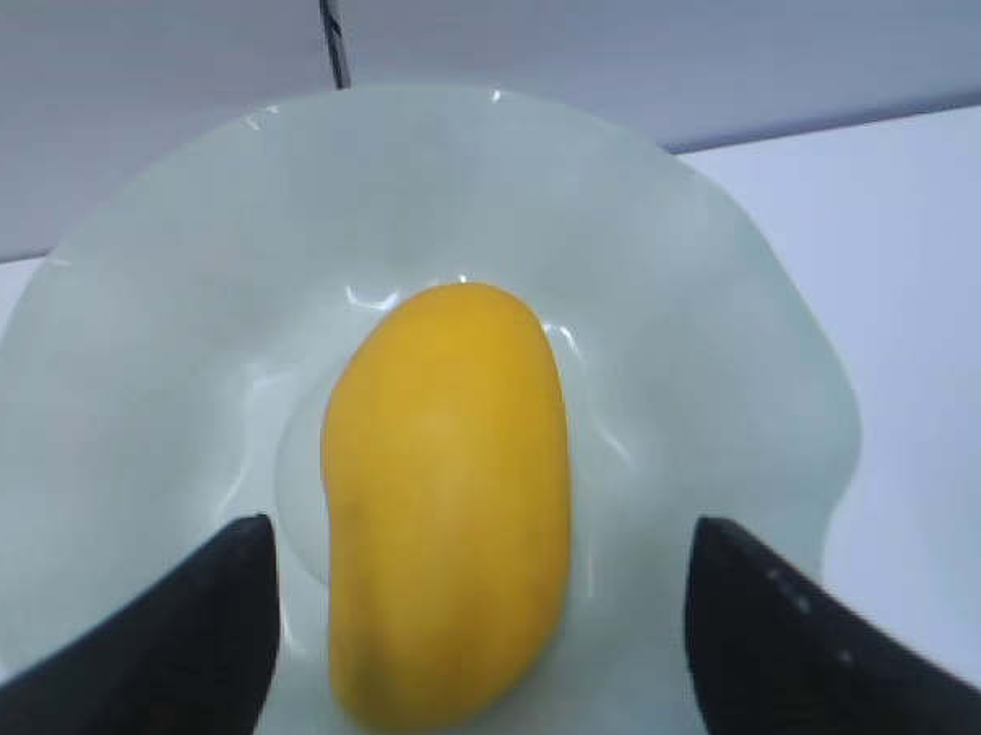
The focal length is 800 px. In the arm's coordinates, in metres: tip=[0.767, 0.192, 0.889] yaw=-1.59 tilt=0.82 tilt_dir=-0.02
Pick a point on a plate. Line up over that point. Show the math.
Plate: at (181, 339)
Where the gripper would land: (475, 647)
Offset right in the picture ≈ -0.085 m
Offset up in the picture ≈ 0.085 m
Picture right, in the arm's axes = (cos(yaw), sin(yaw)) = (cos(-1.59), sin(-1.59)) = (-0.019, -1.000)
Picture up, in the arm's axes = (-sin(yaw), cos(yaw)) = (1.000, -0.019)
Move = offset right * picture right + offset up * picture up = -0.085 * (-0.019, -1.000) + 0.085 * (1.000, -0.019) = (0.087, 0.083) m
New position = tip + move = (0.767, 0.192) + (0.087, 0.083) = (0.854, 0.275) m
Length of the move = sqrt(0.087^2 + 0.083^2) = 0.120 m
Lined up to begin with (within 0.02 m)? 0.120 >= 0.02, so no
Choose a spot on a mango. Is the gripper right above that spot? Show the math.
Mango: at (445, 450)
Where the gripper would land: (475, 647)
Offset right in the picture ≈ -0.007 m
Offset up in the picture ≈ 0.043 m
Picture right, in the arm's axes = (cos(yaw), sin(yaw)) = (cos(-1.59), sin(-1.59)) = (-0.019, -1.000)
Picture up, in the arm's axes = (-sin(yaw), cos(yaw)) = (1.000, -0.019)
Move = offset right * picture right + offset up * picture up = -0.007 * (-0.019, -1.000) + 0.043 * (1.000, -0.019) = (0.043, 0.006) m
New position = tip + move = (0.767, 0.192) + (0.043, 0.006) = (0.810, 0.198) m
Length of the move = sqrt(0.043^2 + 0.006^2) = 0.043 m
Lined up (within 0.02 m)? 0.043 >= 0.02, so no
